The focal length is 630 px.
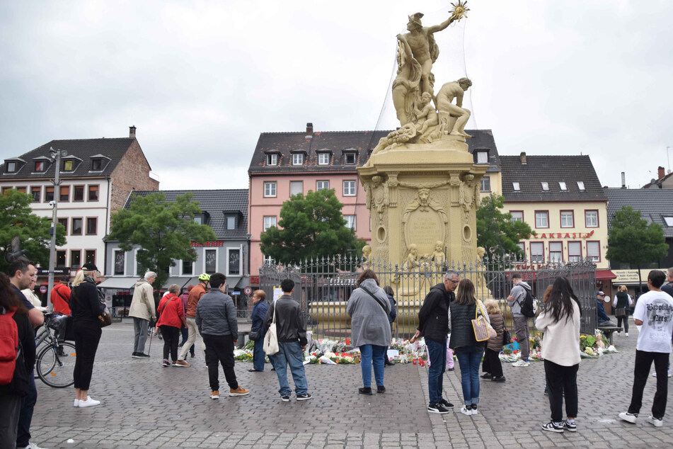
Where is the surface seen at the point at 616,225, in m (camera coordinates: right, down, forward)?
(20.86, 0.08, 46.94)

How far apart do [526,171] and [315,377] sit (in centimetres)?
4917

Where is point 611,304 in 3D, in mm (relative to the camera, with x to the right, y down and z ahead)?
(19936, 5766, 45656)

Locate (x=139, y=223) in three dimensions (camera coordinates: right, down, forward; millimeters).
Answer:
(-12214, -66, 39000)

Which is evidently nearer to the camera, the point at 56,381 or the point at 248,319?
the point at 56,381

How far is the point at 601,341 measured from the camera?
44.1 ft

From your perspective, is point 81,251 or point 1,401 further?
point 81,251

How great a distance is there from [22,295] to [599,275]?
48.9 meters

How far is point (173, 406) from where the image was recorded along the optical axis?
8008 millimetres

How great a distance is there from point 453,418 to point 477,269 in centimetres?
713

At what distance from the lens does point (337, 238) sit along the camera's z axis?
41375mm

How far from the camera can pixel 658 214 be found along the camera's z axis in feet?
182

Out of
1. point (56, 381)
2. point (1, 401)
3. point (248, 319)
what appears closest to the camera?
point (1, 401)

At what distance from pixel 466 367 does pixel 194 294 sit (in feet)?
22.1

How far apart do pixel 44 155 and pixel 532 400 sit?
56.5 meters

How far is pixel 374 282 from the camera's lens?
29.5ft

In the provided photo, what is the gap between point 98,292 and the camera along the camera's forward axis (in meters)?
8.82

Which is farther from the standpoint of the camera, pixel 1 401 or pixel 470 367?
pixel 470 367

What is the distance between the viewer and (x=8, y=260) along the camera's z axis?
7605 millimetres

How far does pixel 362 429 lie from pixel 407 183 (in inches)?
351

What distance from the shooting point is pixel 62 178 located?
173 ft

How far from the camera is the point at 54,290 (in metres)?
12.7

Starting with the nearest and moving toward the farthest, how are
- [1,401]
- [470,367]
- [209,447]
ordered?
[1,401] < [209,447] < [470,367]
